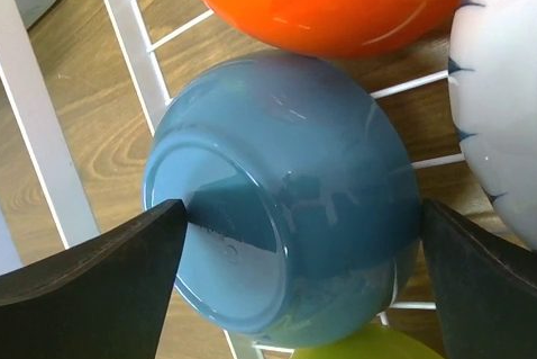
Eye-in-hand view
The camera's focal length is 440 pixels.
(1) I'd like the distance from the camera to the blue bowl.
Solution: 5.0 inches
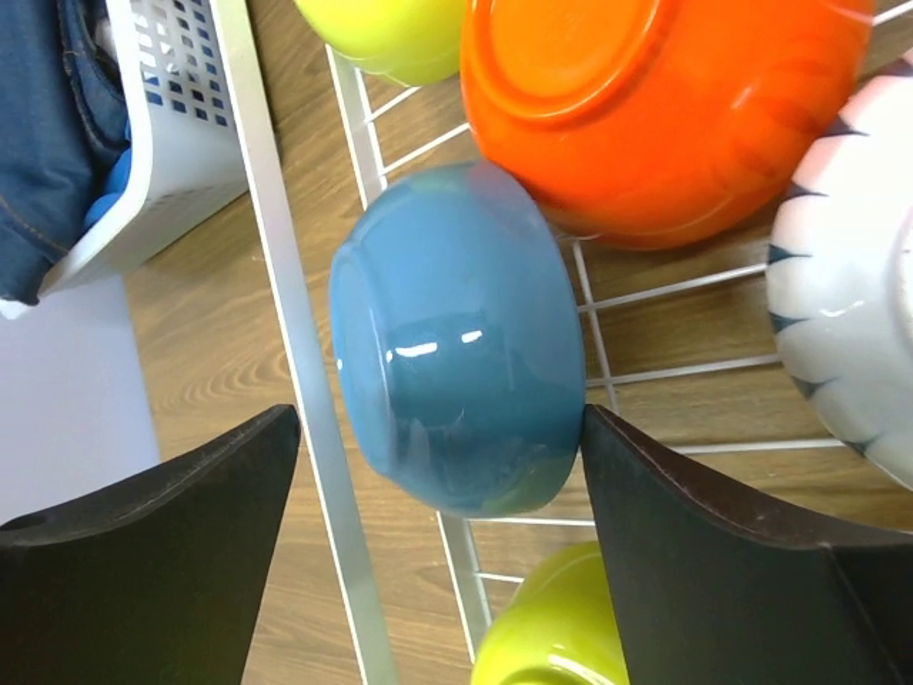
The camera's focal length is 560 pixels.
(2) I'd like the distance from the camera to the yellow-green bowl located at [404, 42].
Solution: 7.7 inches
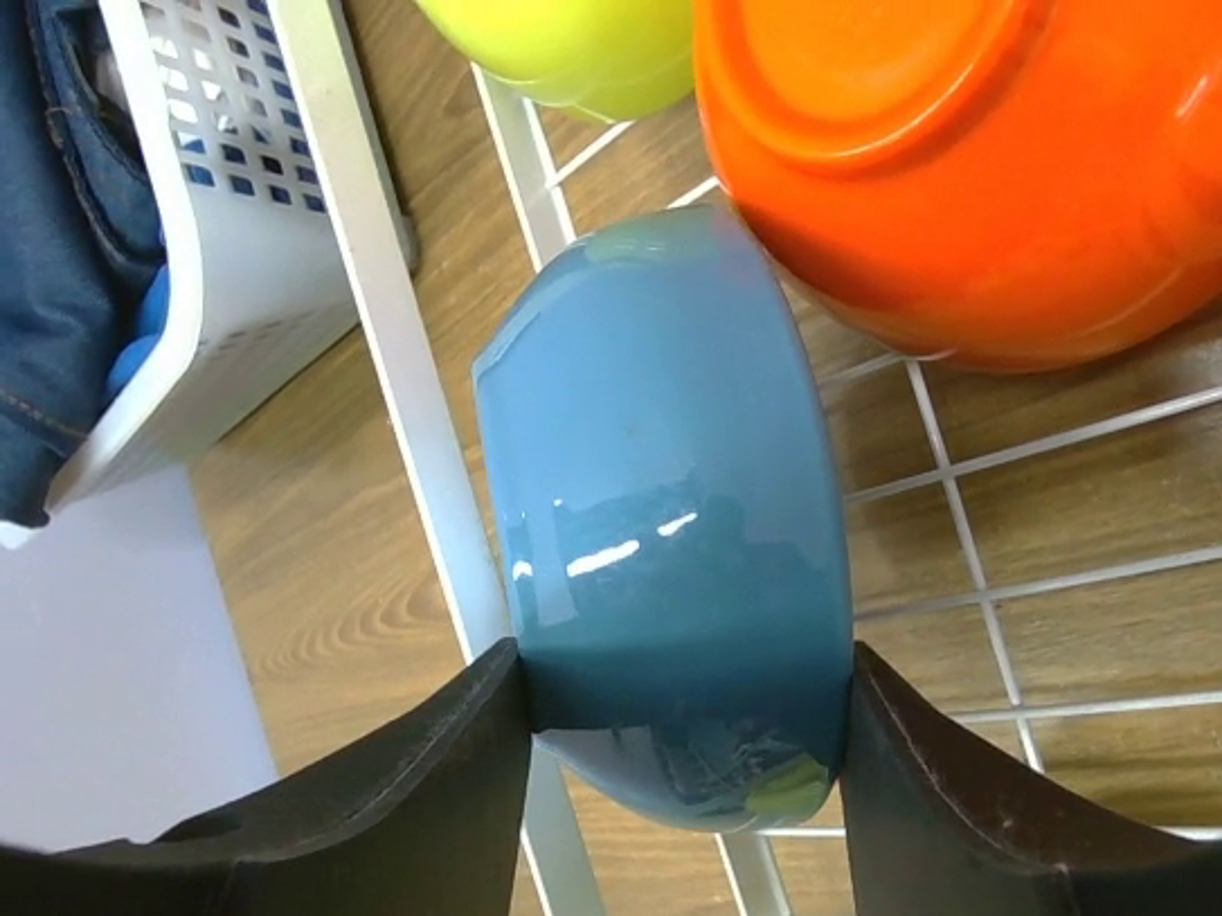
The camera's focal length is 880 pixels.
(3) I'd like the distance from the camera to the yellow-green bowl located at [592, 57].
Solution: 7.3 inches
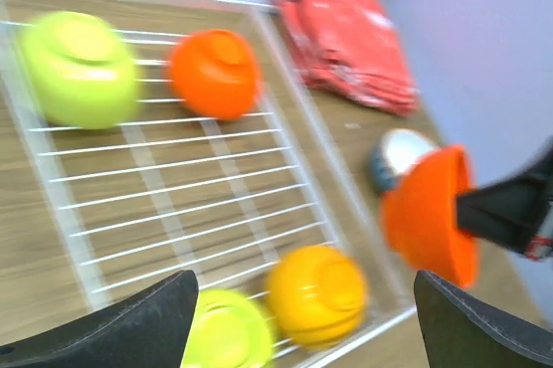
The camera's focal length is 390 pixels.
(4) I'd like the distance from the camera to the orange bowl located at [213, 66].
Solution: 16.3 inches
